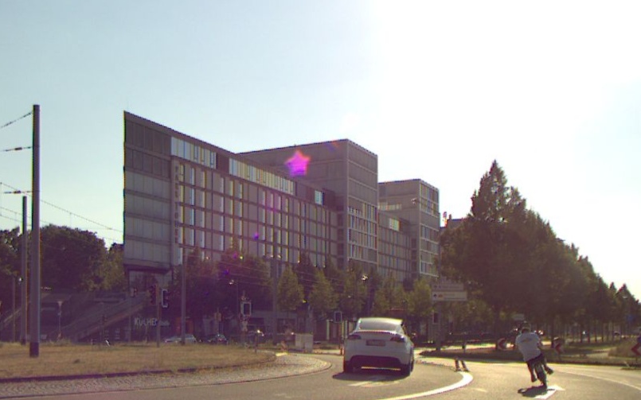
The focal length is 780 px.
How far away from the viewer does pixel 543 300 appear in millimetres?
76143

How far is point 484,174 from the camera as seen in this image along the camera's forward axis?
225 ft

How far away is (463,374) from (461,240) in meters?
43.6

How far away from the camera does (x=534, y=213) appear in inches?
2624

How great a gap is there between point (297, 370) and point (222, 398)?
7.90m

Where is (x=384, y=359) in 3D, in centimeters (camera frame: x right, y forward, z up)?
(176, 2199, -428)

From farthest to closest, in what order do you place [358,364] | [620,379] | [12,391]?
1. [358,364]
2. [620,379]
3. [12,391]

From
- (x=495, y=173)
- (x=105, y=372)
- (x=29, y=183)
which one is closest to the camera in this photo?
(x=105, y=372)

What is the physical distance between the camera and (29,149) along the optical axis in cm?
2710

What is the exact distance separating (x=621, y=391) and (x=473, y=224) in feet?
158

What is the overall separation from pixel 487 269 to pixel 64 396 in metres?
53.9

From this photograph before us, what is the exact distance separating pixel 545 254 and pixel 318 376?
4890 centimetres

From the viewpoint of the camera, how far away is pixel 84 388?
1410cm

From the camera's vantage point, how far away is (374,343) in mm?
22015

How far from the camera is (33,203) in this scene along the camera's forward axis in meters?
27.0

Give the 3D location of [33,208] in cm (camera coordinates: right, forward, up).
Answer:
(-1014, 2685, -22)

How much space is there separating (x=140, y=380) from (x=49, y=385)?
2.12 metres

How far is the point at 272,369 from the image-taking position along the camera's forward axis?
2027 centimetres

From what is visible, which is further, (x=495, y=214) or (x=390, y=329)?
(x=495, y=214)

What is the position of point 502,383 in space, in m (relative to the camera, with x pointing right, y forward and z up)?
(4.17, 18.77, -4.14)

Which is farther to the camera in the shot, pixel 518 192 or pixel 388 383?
pixel 518 192

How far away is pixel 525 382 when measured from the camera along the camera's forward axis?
19.3m
